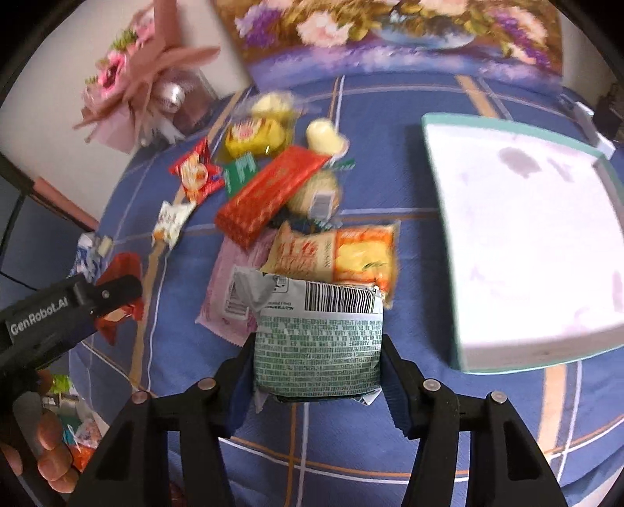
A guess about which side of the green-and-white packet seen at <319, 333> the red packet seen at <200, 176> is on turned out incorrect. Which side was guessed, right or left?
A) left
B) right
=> B
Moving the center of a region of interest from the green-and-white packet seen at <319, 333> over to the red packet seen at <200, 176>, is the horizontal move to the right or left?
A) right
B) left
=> B
